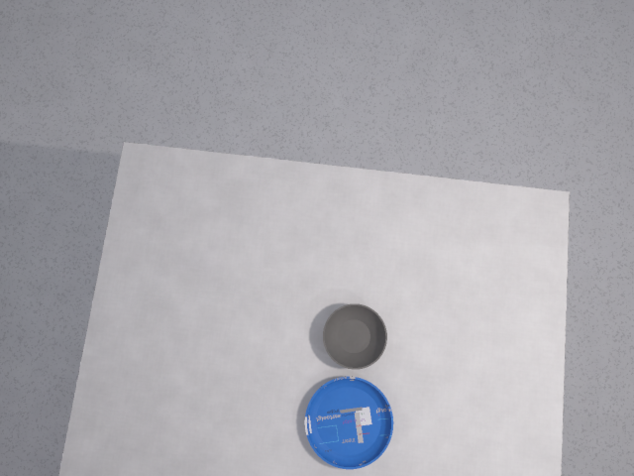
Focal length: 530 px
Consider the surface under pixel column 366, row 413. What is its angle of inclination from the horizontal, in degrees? 0
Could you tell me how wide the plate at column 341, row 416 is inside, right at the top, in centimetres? 15.2
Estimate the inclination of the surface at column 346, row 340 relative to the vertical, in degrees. 90
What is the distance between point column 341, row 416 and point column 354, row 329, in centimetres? 15.9
